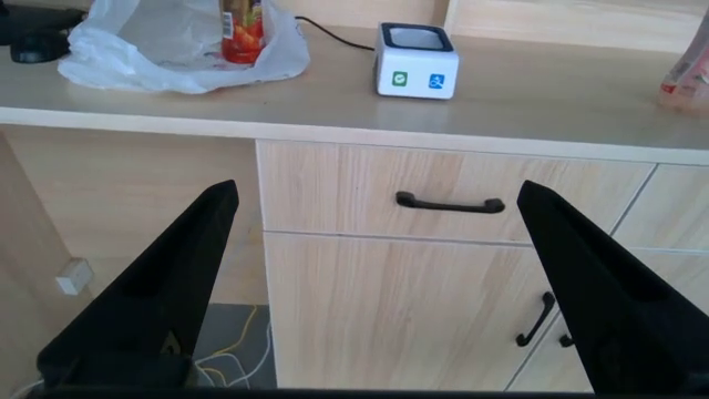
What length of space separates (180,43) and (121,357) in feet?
2.109

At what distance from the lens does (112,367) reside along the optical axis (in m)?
0.064

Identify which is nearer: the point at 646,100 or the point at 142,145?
the point at 646,100

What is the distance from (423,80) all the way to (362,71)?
0.129 metres

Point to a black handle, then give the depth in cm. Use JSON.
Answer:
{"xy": [450, 204], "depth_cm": 43.7}

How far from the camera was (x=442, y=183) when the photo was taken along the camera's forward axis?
0.434 m

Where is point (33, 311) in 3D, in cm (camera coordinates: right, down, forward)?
(-94.7, 29.7, 106.0)

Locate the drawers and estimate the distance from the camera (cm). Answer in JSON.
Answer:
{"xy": [366, 177], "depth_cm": 42.8}

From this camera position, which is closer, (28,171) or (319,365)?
(319,365)

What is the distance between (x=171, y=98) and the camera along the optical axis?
41.5cm

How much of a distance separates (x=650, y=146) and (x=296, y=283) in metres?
0.475

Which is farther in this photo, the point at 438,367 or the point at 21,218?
the point at 21,218

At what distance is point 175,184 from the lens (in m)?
1.005

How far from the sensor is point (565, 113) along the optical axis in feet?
1.552

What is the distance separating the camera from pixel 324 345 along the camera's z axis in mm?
638

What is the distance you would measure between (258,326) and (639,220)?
1105 mm

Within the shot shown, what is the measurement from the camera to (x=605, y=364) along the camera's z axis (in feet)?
0.284

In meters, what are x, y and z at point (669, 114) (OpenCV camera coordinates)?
(0.432, -0.133, 0.507)

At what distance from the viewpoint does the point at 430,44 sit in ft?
1.530
